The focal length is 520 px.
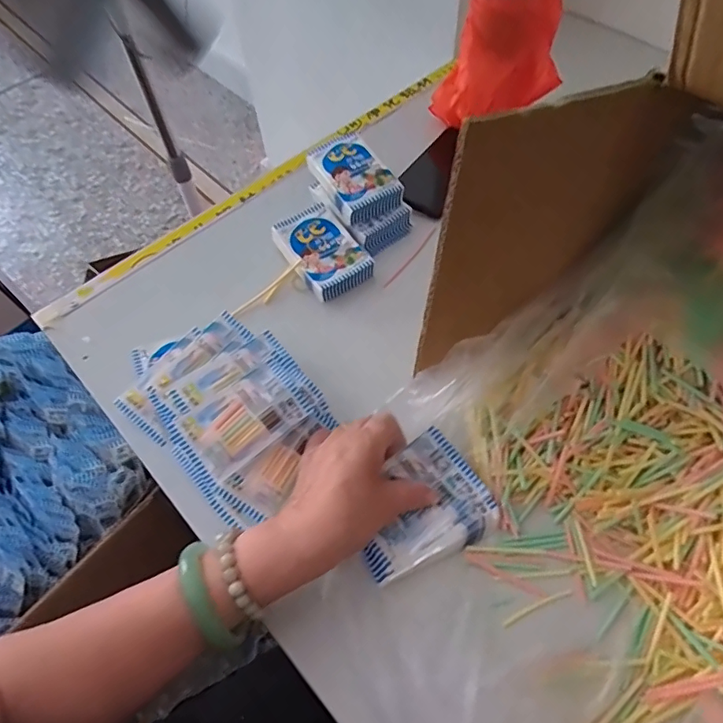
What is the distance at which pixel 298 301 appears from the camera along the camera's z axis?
0.549 metres

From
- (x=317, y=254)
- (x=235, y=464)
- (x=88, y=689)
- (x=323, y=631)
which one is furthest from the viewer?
(x=317, y=254)

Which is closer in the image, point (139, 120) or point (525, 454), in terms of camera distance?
point (525, 454)

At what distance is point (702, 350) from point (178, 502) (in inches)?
19.73

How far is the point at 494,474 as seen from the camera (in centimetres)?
43.5

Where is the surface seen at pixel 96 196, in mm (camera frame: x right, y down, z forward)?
(-829, -516, 1621)

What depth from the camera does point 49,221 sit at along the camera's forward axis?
1590mm

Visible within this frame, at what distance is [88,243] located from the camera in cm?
152.9

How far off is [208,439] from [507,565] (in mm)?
261

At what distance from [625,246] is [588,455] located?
17.1cm

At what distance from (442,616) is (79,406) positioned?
438mm

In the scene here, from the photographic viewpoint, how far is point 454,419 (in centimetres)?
46.5

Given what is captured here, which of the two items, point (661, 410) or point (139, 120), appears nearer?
point (661, 410)

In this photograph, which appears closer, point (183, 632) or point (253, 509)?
point (183, 632)

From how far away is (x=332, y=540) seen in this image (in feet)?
1.154

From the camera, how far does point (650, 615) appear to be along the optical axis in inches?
15.05

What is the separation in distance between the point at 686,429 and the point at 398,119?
55.2 cm

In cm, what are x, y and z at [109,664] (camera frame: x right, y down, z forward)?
(-16.4, 19.6, 33.6)

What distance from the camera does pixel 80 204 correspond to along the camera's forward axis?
162.6cm

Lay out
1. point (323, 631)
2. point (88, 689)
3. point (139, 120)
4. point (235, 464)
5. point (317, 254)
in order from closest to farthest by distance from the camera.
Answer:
point (88, 689) < point (323, 631) < point (235, 464) < point (317, 254) < point (139, 120)

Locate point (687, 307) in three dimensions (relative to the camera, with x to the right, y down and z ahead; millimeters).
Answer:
(260, -43, 414)

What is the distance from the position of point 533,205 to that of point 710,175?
133 millimetres

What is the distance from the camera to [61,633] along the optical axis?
1.105 ft
